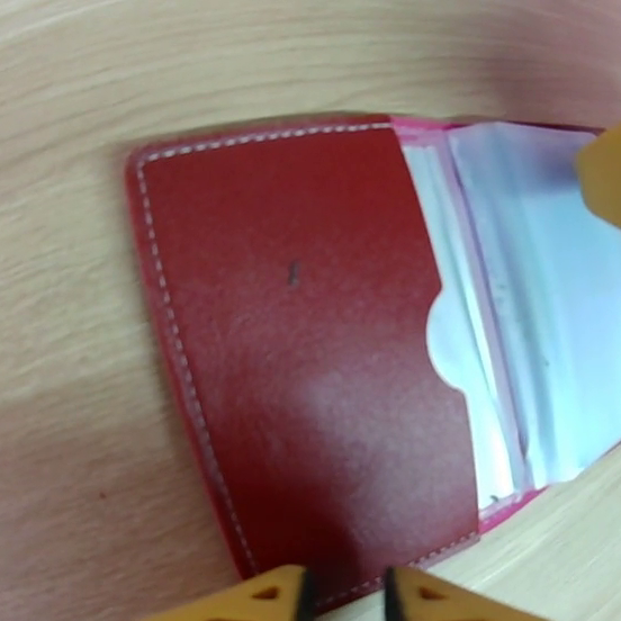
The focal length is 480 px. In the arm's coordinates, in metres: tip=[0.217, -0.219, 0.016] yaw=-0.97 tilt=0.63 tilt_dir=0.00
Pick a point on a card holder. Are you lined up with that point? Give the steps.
Card holder: pixel (304, 371)
Spot straight below the gripper: (340, 572)
Error right in the picture ≈ -0.008 m
Error up in the picture ≈ 0.044 m
Picture right, in the arm's axes = (cos(yaw), sin(yaw)) = (cos(-0.97), sin(-0.97)) = (0.565, -0.825)
Picture up, in the arm's axes = (-sin(yaw), cos(yaw)) = (0.825, 0.565)
Move = error right × picture right + error up × picture up = -0.008 × (0.565, -0.825) + 0.044 × (0.825, 0.565) = (0.032, 0.031) m
Target = tip + move = (0.217, -0.219) + (0.032, 0.031) = (0.249, -0.188) m
Distance to move = √(0.032² + 0.031²) = 0.045 m
Lined up (within 0.02 m)? 0.045 ≥ 0.02, so no
